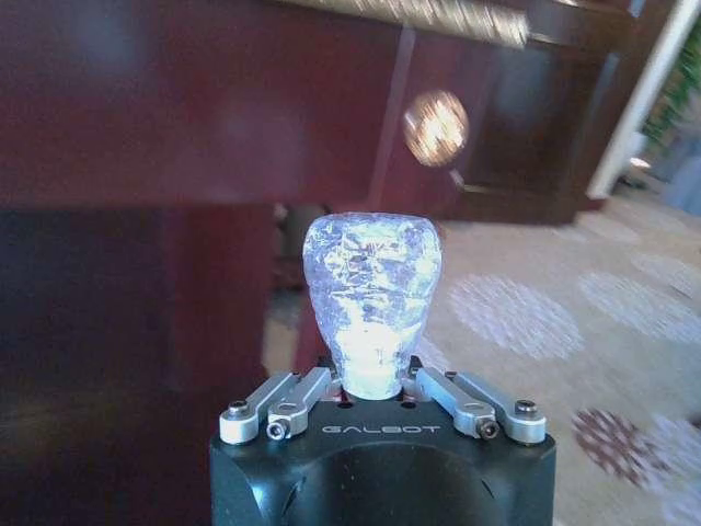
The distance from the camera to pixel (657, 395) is 117.9 cm.
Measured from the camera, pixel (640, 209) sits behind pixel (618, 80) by 81.2 cm.
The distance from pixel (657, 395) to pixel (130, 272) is 135.2 cm.
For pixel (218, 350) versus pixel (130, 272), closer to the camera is pixel (130, 272).
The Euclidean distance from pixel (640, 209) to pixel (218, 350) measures 281.7 cm.
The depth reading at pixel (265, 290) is 81.1 cm.
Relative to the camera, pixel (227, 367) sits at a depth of 86.5 cm.
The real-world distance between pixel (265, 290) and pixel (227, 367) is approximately 18.9 cm.
